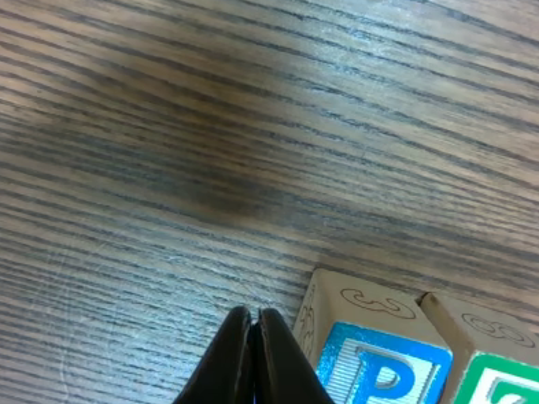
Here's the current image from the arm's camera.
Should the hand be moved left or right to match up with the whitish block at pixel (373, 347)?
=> Right!
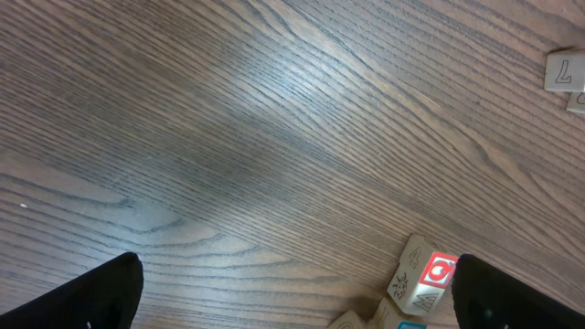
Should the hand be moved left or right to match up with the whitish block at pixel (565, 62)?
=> Right!
